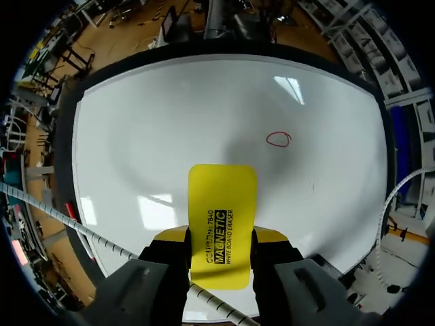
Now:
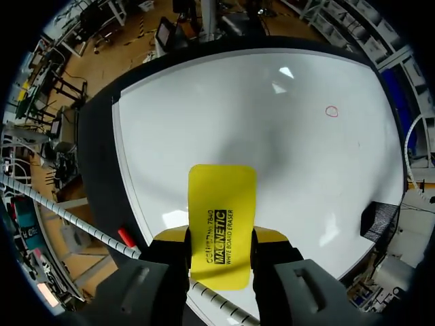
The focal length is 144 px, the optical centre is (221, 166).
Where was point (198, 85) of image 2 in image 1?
[130, 95]
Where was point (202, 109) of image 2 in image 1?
[124, 119]
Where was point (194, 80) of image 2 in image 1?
[129, 89]
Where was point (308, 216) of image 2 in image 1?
hidden
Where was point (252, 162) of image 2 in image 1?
[149, 178]
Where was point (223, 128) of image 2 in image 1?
[134, 140]
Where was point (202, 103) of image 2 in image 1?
[126, 114]
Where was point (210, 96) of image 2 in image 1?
[134, 107]
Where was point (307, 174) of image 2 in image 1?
hidden
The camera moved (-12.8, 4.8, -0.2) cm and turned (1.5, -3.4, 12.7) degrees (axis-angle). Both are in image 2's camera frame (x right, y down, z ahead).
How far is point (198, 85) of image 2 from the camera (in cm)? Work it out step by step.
Match in image 1: (130, 95)
Lens distortion: too large to triangulate
Depth ≈ 19.7 cm
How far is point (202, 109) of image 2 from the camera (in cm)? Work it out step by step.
Match in image 1: (124, 119)
Lens distortion: too large to triangulate
Depth ≈ 19.6 cm
